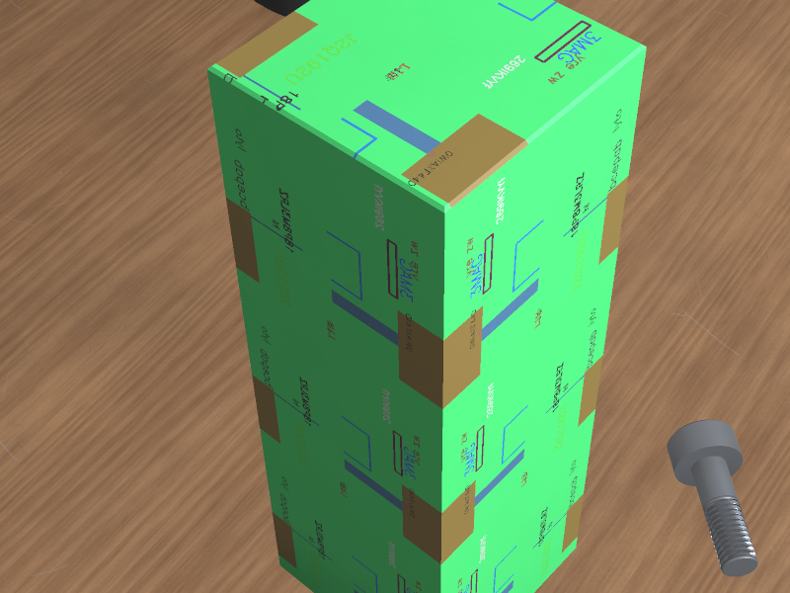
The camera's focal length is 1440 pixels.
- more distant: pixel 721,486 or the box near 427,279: Pixel 721,486
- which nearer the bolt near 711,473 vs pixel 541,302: Pixel 541,302
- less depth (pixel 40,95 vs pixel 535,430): Pixel 535,430
